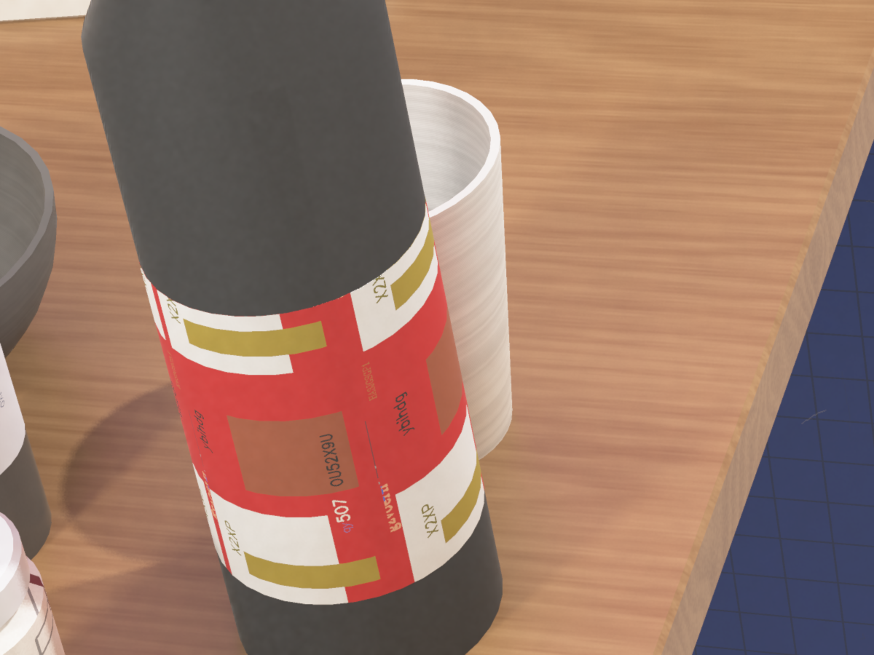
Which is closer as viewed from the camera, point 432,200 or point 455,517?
point 455,517

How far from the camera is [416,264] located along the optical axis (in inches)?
42.38

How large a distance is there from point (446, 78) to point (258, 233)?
0.388 m

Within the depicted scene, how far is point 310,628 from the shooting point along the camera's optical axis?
44.71 inches

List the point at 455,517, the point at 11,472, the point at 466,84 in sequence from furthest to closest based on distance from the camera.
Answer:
the point at 466,84 → the point at 11,472 → the point at 455,517

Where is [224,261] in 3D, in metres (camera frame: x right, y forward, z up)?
(-0.061, 1.046, 0.019)

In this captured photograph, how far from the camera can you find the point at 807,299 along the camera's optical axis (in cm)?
130.1

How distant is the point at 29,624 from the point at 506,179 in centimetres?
34.6

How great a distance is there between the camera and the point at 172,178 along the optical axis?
1.032 metres

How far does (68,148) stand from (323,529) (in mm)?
356

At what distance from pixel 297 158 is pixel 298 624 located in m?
0.179

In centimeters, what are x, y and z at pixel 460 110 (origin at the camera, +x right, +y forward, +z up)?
(0.8, 120.4, 7.2)

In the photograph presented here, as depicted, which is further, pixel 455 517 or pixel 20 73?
pixel 20 73

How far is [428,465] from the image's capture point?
1110 millimetres

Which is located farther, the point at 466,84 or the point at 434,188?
the point at 466,84

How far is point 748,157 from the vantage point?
4.405ft

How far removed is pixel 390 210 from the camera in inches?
41.62

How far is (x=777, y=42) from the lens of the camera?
1.398 metres

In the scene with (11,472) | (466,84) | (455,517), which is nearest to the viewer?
(455,517)

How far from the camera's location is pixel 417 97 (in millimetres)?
1213

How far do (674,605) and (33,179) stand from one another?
30.5 cm

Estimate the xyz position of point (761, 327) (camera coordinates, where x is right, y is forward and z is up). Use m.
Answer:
(0.113, 1.263, 0.000)

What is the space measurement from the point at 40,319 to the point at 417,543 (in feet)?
0.869
